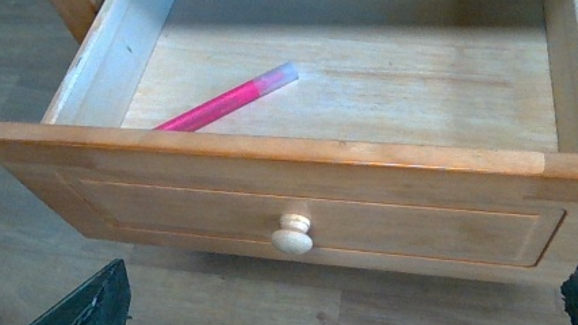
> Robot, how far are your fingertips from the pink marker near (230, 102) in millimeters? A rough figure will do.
Approx. 335 mm.
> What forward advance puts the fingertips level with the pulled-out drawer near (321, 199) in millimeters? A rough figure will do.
Approx. 169 mm.
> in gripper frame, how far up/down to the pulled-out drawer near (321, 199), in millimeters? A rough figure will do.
Down: 101 mm.
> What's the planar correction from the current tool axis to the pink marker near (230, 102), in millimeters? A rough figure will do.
Left: 59 mm, down: 109 mm.
